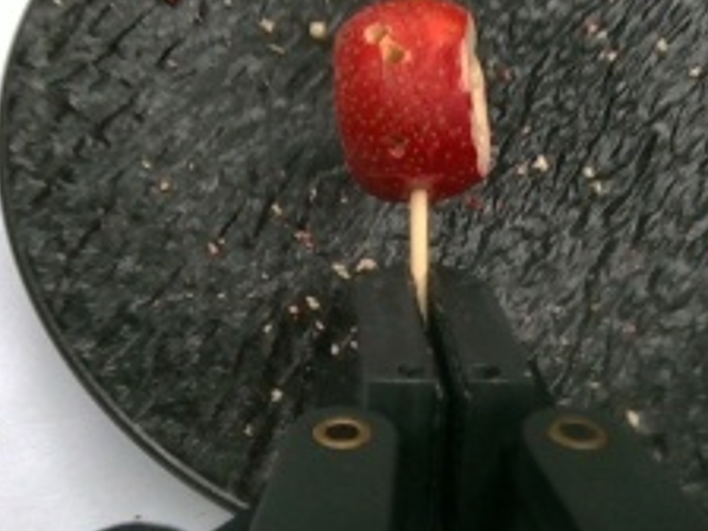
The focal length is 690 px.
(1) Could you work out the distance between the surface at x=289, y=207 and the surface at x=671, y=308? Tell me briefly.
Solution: It comes to 0.089 meters.
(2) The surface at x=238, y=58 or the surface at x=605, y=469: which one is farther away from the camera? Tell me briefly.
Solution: The surface at x=238, y=58.
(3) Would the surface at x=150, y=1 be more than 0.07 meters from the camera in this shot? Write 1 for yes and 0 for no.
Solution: 1
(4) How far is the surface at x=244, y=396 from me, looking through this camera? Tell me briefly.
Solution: Around 0.132 meters.
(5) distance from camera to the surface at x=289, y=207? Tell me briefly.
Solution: The depth is 0.158 meters.
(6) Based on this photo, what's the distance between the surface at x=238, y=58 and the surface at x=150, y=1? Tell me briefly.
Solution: roughly 0.026 meters
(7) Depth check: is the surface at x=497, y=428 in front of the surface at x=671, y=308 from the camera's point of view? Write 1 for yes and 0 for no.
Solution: 1
